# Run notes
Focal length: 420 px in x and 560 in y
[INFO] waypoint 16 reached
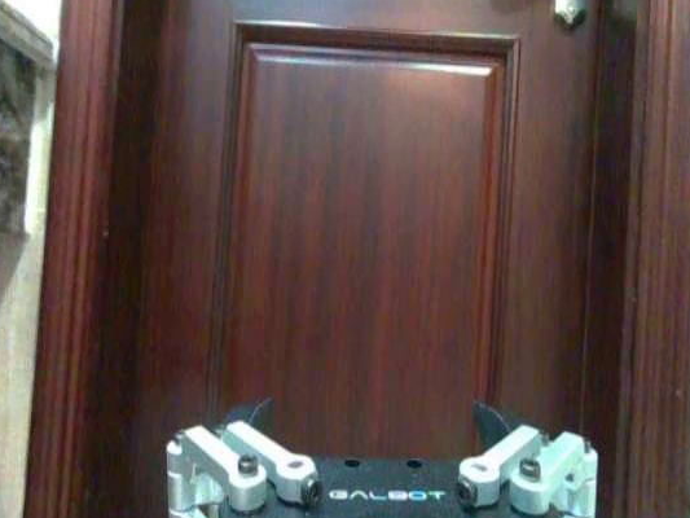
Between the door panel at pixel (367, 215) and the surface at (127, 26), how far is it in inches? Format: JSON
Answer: {"answer_in": 15.7}
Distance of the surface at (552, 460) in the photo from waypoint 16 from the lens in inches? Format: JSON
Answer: {"answer_in": 5.3}
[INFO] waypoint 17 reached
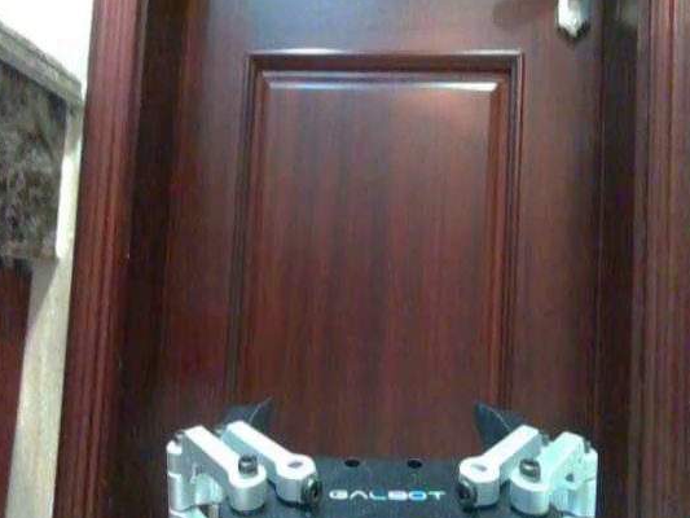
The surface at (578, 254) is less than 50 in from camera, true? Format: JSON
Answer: {"answer": true}
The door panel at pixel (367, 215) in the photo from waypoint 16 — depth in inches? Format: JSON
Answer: {"answer_in": 25.4}
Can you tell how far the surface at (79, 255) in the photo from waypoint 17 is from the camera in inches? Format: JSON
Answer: {"answer_in": 23.8}
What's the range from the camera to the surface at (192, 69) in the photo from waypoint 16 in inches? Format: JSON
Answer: {"answer_in": 26.8}
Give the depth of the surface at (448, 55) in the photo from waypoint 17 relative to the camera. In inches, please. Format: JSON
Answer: {"answer_in": 26.2}
